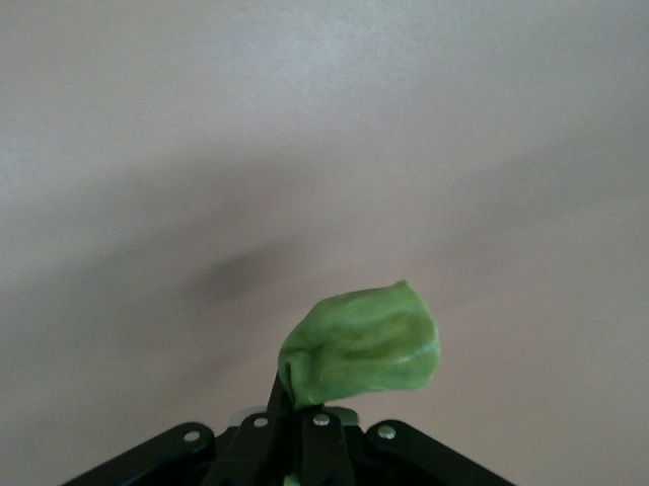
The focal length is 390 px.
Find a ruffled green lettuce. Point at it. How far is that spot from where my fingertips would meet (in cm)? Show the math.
Where the fingertips would meet: pixel (301, 387), depth ≈ 16.4 cm
Ruffled green lettuce: pixel (363, 341), depth ≈ 12.9 cm
Forward = object depth - fingertip depth = 12.9 - 16.4 = -3.5 cm
Right of the fingertips ≈ 2.3 cm
Down from the fingertips ≈ -2.8 cm
Total distance = √(forward² + right² + down²) = √((-3.5)² + 2.3² + (-2.8)²) = 5.0 cm
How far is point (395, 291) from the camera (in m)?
0.135
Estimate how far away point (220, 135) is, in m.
0.263
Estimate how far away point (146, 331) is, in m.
0.299
